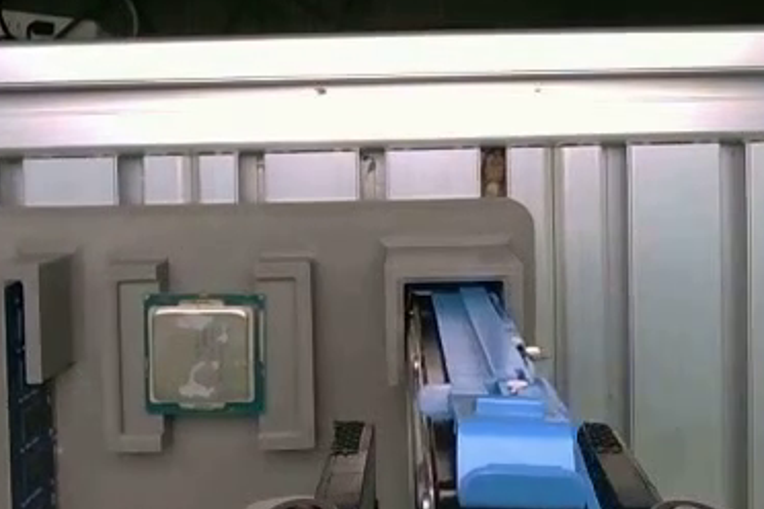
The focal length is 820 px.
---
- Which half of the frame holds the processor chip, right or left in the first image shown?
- left
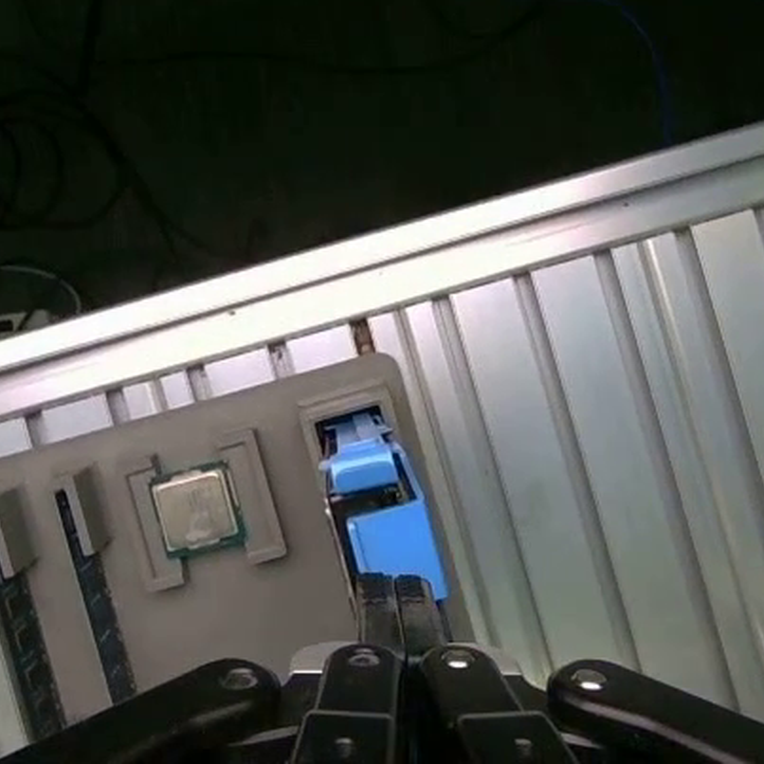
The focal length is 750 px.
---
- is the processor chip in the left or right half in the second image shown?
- left
